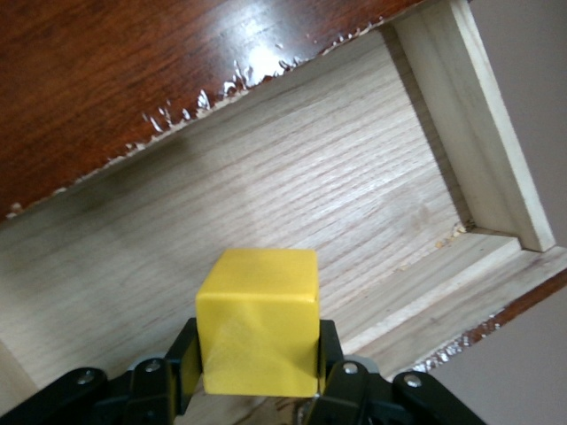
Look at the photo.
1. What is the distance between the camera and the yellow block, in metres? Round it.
0.13
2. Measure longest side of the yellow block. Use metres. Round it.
0.07
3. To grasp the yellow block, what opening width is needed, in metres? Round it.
0.05
